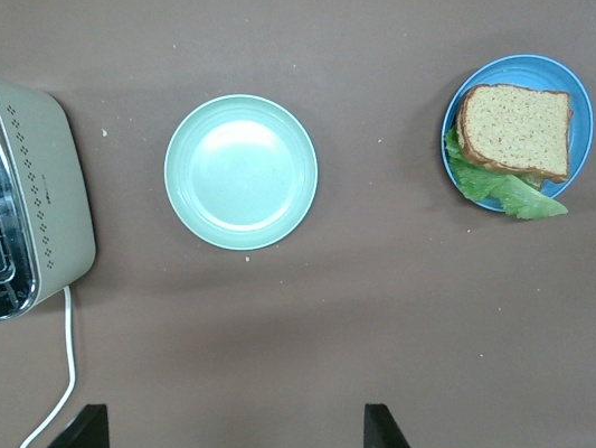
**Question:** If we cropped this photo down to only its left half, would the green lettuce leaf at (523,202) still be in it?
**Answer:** no

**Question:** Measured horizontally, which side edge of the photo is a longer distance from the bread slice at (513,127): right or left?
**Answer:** left

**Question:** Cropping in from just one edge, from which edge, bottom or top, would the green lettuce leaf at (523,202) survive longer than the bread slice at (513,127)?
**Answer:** top

